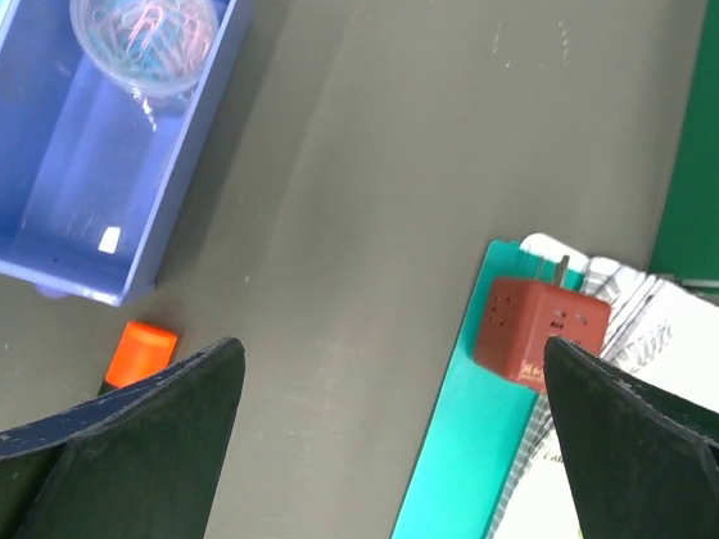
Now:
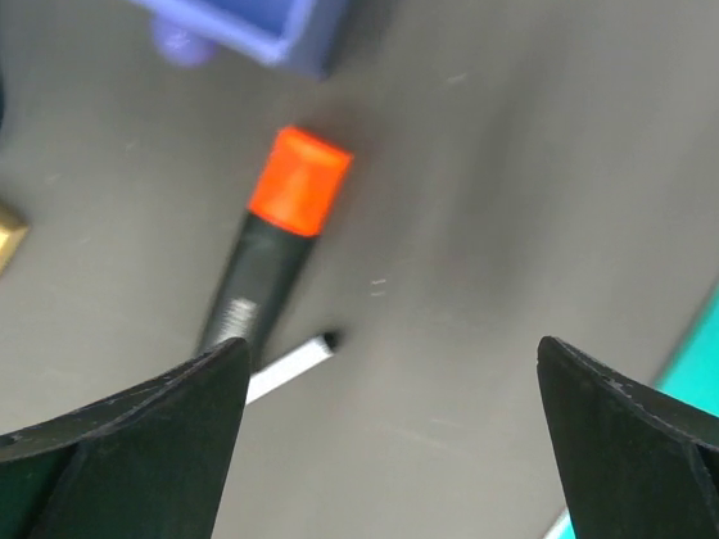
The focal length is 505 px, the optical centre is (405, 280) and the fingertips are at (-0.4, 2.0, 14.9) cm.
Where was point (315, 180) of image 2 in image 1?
[154, 355]
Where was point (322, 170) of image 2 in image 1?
[159, 347]
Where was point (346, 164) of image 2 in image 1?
[175, 341]
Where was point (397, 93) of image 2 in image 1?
[208, 291]
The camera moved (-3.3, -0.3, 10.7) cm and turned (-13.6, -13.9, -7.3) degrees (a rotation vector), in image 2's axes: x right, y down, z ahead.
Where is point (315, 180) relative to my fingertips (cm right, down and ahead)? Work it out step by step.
Match in image 1: (154, 355)
Lens distortion: small, but the parallax is too slight for a reliable depth
Depth by eye ≈ 18.1 cm
Right of the camera = (x − centre x) × depth / focal length = (315 − 405) × 18.1 / 505 = -3.2 cm
Down from the camera = (y − centre y) × depth / focal length = (180 − 280) × 18.1 / 505 = -3.6 cm
From the fingertips = (right, down, depth) − fingertips = (-3.2, -3.6, 18.1) − (-0.4, 2.0, 14.9) = (-2.8, -5.6, 3.2) cm
Between the fingers? no
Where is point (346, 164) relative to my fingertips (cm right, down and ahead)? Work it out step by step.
Match in image 1: (175, 341)
Lens distortion: small
Without the rotation = (175, 341) rotated by (13.6, 13.9, 7.3) degrees = (312, 200)
Parallax in y = 200 − 164 = 36 px
Pixels from centre = 200 − 280 = -80 px
Depth = (focal length × move down − pixels from centre × move ahead) / parallax = (505 × (-0.3) − (-80) × 10.7) / 36 = (-151.5 − (-856)) / 36 = 704.5 / 36 = 19.6 cm
Right of the camera = (x − centre x) × depth / focal length = (346 − 405) × 19.6 / 505 = -2.3 cm
Down from the camera = (y − centre y) × depth / focal length = (164 − 280) × 19.6 / 505 = -4.5 cm
From the fingertips = (right, down, depth) − fingertips = (-2.3, -4.5, 19.6) − (-0.4, 2.0, 14.9) = (-1.9, -6.5, 4.7) cm
Between the fingers? no
